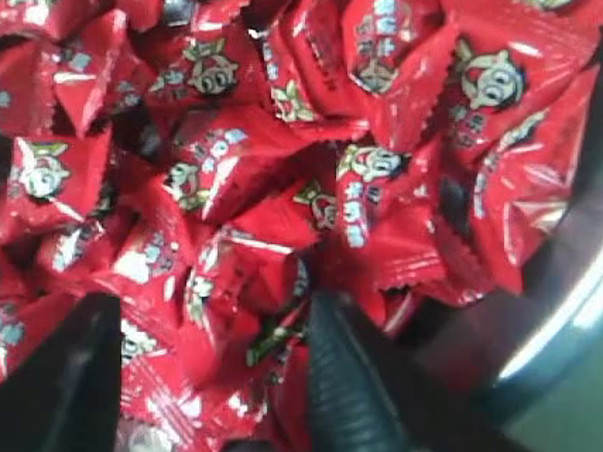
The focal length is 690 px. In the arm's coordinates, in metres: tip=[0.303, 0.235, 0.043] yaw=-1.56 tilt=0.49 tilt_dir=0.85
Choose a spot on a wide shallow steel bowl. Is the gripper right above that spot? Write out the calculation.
Wide shallow steel bowl: at (499, 351)
Where the gripper would land: (263, 303)
Error right in the picture ≈ 0.046 m
Error up in the picture ≈ -0.002 m
Picture right, in the arm's axes = (cos(yaw), sin(yaw)) = (cos(-1.56), sin(-1.56)) = (0.011, -1.000)
Picture up, in the arm's axes = (-sin(yaw), cos(yaw)) = (1.000, 0.011)
Move = error right × picture right + error up × picture up = 0.046 × (0.011, -1.000) + (-0.002) × (1.000, 0.011) = (-0.001, -0.046) m
New position = tip + move = (0.303, 0.235) + (-0.001, -0.046) = (0.302, 0.189) m
Length of the move = √((-0.001)² + (-0.046)²) = 0.046 m
Lined up (within 0.02 m)? 0.046 ≥ 0.02, so no
